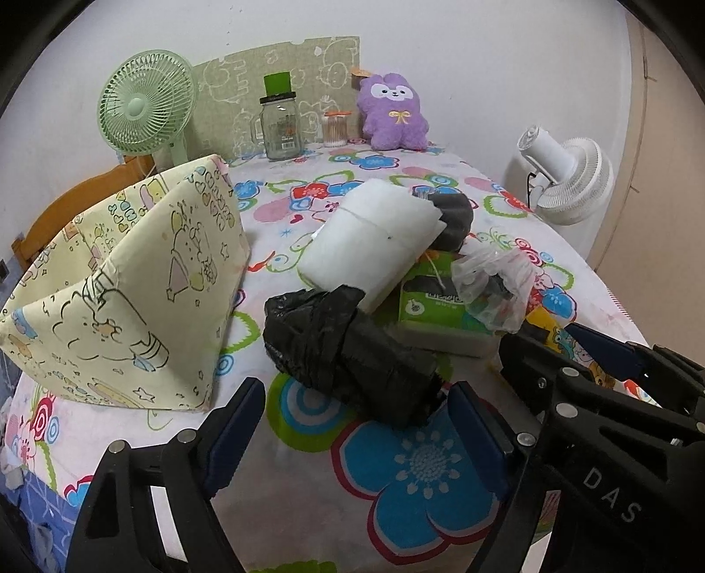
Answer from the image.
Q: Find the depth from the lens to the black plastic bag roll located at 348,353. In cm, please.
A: 11.3 centimeters
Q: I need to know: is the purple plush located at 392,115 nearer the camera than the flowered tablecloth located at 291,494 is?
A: no
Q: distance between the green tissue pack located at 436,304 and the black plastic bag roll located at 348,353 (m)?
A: 0.059 meters
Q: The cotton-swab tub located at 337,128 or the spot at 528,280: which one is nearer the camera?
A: the spot at 528,280
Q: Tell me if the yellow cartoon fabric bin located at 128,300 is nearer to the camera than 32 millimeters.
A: no
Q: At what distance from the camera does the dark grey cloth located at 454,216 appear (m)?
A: 0.187 meters
